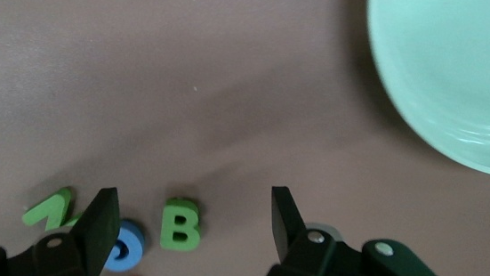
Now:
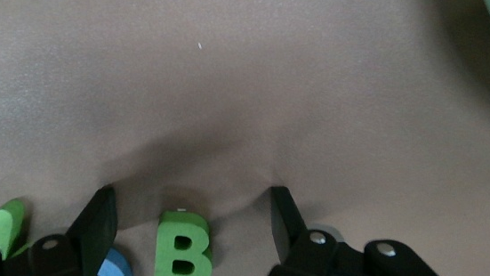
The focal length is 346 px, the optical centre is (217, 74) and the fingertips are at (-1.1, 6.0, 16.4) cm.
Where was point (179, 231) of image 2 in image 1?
[177, 212]
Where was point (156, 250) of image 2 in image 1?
[162, 224]
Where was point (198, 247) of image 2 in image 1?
[190, 223]
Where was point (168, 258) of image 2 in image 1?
[170, 230]
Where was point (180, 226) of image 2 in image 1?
[178, 209]
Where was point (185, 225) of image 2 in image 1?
[182, 208]
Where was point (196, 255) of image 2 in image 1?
[189, 229]
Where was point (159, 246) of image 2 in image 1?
[164, 222]
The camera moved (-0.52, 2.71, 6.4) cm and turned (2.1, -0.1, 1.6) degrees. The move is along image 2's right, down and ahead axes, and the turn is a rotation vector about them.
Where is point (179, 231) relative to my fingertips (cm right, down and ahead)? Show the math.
Match in image 1: (177, 212)
Lens distortion: small
With the camera's turn undone = (177, 212) rotated by (-2.1, 0.1, -1.6) degrees = (181, 228)
Parallax in y = 228 - 231 = -3 px, too small to triangulate
Depth by eye ≈ 14.5 cm
Right of the camera = (x - centre x) * depth / focal length = (179 - 217) * 14.5 / 346 = -1.6 cm
Down from the camera = (y - centre y) * depth / focal length = (231 - 74) * 14.5 / 346 = 6.6 cm
From the fingertips = (right, down, depth) - fingertips = (-1.6, 6.6, 14.5) - (-1.1, 6.0, 16.4) = (-0.5, 0.6, -1.9) cm
Between the fingers? yes
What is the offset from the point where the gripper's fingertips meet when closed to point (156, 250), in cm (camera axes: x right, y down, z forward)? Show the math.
Match in image 1: (162, 224)
Lens distortion: small
With the camera's turn undone = (162, 224) rotated by (-2.1, 0.1, -1.6) degrees = (166, 241)
Parallax in x = 166 - 156 = 10 px
Pixels from centre = 166 - 217 = -51 px
Depth = (focal length * move right - pixels from centre * move ahead) / parallax = (346 * (-0.52) - (-51) * 6.4) / 10 = (-179.92 - (-326.4)) / 10 = 146.48 / 10 = 14.6 cm
Right of the camera = (x - centre x) * depth / focal length = (156 - 217) * 14.6 / 346 = -2.6 cm
Down from the camera = (y - centre y) * depth / focal length = (250 - 74) * 14.6 / 346 = 7.4 cm
From the fingertips = (right, down, depth) - fingertips = (-2.6, 7.4, 14.6) - (-1.1, 6.0, 16.4) = (-1.5, 1.4, -1.8) cm
Between the fingers? maybe
